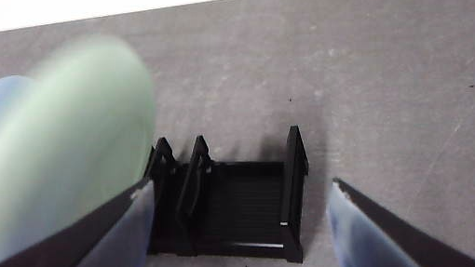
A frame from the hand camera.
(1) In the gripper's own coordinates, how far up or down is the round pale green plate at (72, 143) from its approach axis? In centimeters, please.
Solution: down by 5.9 centimetres
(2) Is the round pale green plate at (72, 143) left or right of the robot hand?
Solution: left
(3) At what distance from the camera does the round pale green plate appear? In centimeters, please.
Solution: about 29.7 centimetres
